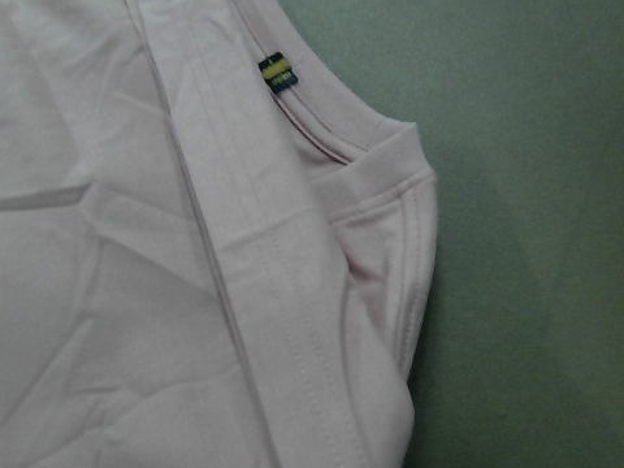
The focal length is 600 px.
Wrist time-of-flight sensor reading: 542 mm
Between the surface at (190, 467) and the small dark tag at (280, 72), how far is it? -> ~16.0 centimetres
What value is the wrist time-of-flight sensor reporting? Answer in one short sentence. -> The wrist time-of-flight sensor reads 542 mm.
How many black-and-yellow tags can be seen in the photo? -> Just one
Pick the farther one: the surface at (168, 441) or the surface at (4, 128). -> The surface at (4, 128)
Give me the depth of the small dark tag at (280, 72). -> ~25.5 centimetres
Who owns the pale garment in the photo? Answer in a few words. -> Can't tell from the photo
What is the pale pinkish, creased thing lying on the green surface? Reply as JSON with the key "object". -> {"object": "piece of fabric clothing"}
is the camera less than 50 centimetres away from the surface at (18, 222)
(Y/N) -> Y
